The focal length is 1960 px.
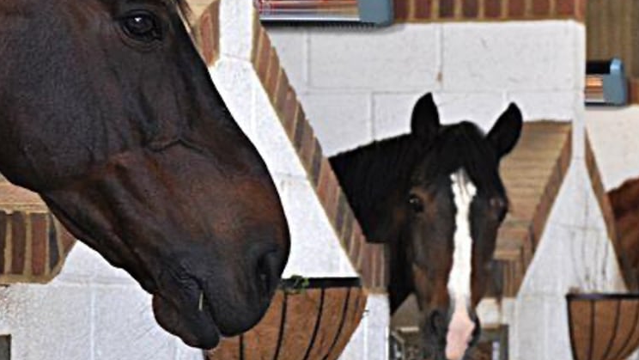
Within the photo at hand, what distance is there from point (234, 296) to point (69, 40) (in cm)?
26

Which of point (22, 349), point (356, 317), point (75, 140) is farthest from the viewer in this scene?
point (356, 317)

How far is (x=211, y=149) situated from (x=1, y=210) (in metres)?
0.56

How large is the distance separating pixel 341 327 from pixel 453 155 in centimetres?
139

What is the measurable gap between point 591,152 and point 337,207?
91.9 inches

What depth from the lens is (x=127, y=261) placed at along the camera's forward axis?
1686 millimetres

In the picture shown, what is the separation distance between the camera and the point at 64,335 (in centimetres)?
245

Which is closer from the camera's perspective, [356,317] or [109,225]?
[109,225]

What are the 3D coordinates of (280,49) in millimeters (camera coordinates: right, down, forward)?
(-96, -321, 4816)

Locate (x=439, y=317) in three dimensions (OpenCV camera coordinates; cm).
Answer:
(26, 30, 426)

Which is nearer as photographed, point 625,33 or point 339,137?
point 339,137

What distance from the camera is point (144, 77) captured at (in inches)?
64.9

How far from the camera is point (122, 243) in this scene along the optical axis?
1678 millimetres

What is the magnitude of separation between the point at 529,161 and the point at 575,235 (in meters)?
0.33

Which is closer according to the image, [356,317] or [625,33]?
[356,317]

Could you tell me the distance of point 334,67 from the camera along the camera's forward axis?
4.97 metres

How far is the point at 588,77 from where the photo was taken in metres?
6.67

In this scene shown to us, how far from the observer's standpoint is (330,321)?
306 centimetres

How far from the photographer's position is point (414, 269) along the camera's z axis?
437 cm

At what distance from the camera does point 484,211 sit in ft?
14.3

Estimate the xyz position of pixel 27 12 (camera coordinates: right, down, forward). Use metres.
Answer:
(-0.24, -0.14, 1.59)

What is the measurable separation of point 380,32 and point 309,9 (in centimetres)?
83

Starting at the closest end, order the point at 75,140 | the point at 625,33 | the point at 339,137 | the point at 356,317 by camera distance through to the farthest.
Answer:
1. the point at 75,140
2. the point at 356,317
3. the point at 339,137
4. the point at 625,33
